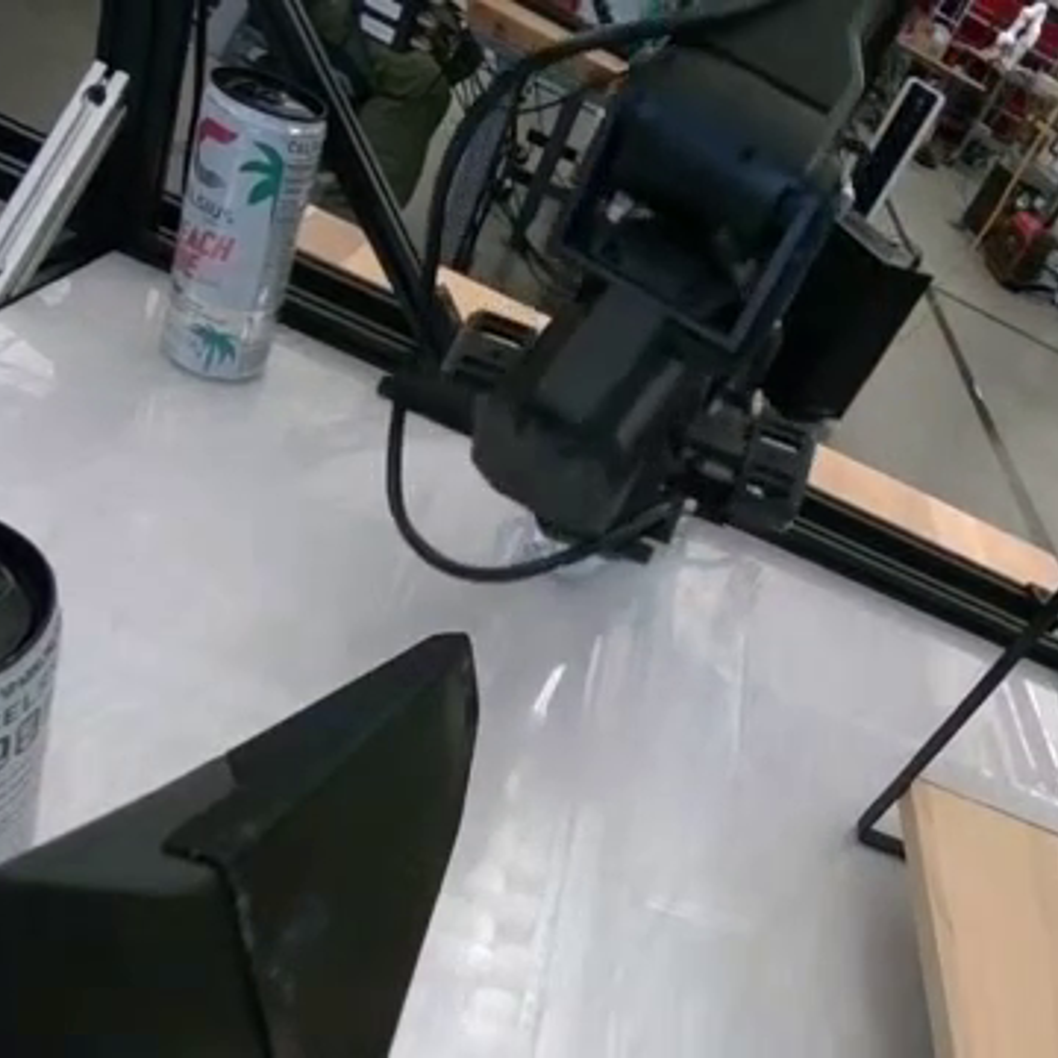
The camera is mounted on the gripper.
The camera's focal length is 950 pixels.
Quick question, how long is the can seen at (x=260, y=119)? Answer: 15.9 cm
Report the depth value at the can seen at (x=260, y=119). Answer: 44.8 cm
